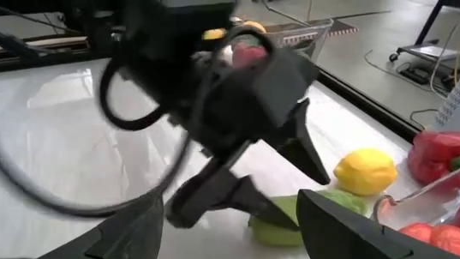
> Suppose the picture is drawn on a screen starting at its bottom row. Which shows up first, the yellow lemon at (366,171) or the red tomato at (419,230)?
The red tomato
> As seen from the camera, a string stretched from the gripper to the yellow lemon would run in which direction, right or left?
Right
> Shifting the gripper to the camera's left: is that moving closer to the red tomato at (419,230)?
No
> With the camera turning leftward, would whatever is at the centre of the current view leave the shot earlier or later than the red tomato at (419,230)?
Later
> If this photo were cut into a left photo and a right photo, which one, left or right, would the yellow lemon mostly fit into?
Right
